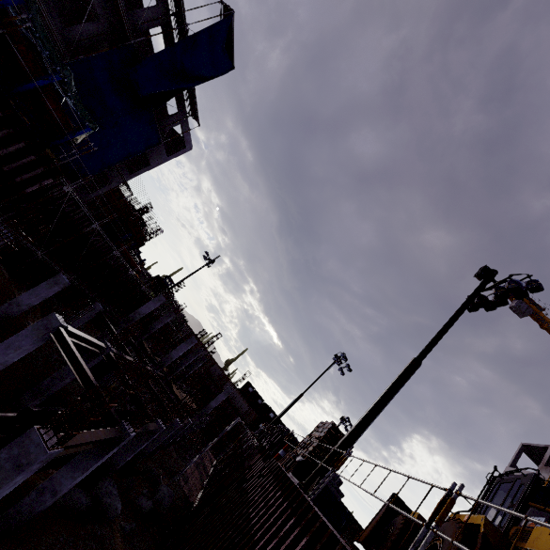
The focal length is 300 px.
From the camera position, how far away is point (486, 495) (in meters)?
7.97

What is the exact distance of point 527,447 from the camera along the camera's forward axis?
122 feet

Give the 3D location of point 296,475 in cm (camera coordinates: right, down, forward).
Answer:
(82, 753, 1151)

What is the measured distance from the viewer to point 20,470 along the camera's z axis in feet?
18.8

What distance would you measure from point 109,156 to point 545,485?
95.2ft

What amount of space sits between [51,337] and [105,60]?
1722cm

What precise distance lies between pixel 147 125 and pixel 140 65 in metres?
4.74

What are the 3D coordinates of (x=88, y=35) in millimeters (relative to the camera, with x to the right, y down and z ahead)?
(-11543, -14898, 18446)

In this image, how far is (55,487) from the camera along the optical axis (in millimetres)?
9628

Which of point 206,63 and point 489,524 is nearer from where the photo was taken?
point 489,524

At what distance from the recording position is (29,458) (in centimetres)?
581

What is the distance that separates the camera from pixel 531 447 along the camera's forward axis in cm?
3673

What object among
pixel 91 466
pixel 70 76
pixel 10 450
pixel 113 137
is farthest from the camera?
pixel 113 137

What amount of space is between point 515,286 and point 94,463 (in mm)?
16090

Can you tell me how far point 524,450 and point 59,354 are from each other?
5100cm

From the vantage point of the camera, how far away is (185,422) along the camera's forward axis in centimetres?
2271

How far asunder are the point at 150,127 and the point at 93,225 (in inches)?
364

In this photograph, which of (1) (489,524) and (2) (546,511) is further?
(2) (546,511)

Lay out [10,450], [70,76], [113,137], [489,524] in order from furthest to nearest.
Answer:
[113,137]
[70,76]
[10,450]
[489,524]

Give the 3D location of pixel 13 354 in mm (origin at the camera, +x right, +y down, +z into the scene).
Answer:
(-9487, 2888, 11115)

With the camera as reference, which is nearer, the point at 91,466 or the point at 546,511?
the point at 546,511

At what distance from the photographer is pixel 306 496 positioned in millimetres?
6691

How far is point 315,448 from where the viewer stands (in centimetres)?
1216
